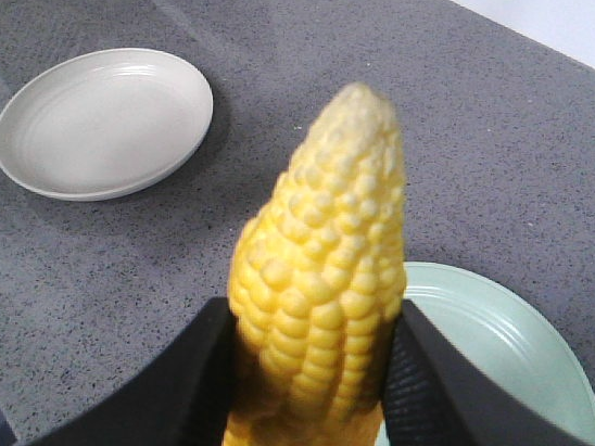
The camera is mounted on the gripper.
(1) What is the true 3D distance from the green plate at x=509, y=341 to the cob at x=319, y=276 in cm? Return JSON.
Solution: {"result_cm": 31.3}
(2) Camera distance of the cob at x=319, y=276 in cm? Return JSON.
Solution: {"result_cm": 9.7}
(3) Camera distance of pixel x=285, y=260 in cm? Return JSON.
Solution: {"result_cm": 9.9}
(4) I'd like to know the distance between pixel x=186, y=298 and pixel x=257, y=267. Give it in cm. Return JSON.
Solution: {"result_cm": 33.6}
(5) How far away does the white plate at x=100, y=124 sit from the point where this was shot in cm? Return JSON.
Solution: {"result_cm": 53.8}
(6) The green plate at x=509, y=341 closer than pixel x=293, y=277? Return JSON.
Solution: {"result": false}
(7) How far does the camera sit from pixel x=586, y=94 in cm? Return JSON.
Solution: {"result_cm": 51.8}
